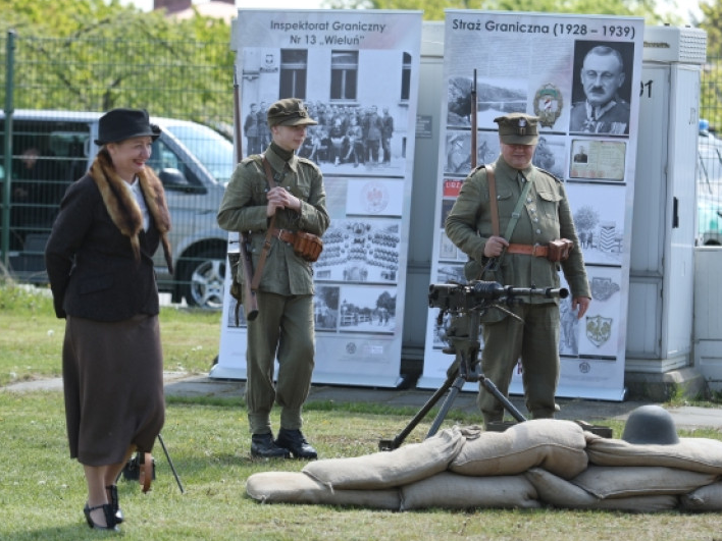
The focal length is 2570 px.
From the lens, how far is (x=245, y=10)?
19.9 meters

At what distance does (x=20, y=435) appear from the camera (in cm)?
1570

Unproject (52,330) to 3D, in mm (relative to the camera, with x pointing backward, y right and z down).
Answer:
(-25833, -3103, 605)

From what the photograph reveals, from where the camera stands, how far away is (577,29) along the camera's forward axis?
19211 millimetres

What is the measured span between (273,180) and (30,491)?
2907 millimetres

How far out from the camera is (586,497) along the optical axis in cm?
1208

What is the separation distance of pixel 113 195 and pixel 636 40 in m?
8.68

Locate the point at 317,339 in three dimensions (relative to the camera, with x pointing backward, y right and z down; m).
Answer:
(-20.01, -0.34, 0.54)

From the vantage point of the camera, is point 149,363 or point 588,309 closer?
point 149,363

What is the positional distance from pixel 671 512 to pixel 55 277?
3.18 meters

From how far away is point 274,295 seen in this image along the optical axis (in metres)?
14.8

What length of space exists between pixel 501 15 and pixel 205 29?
40.8 meters

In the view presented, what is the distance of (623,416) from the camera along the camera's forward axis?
59.0ft

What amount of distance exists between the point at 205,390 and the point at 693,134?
435 cm

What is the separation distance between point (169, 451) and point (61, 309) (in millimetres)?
3844

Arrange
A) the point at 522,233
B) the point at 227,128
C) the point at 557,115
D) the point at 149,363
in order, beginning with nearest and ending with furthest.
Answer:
the point at 149,363 → the point at 522,233 → the point at 557,115 → the point at 227,128

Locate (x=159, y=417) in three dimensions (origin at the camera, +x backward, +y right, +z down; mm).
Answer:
(-11331, -888, 648)

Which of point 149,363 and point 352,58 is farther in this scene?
point 352,58

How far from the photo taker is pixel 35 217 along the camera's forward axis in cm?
2963

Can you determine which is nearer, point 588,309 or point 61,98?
point 588,309

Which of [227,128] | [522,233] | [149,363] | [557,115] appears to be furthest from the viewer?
[227,128]

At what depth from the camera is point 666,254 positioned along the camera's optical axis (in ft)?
64.2

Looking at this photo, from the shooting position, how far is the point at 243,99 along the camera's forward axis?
65.8 ft
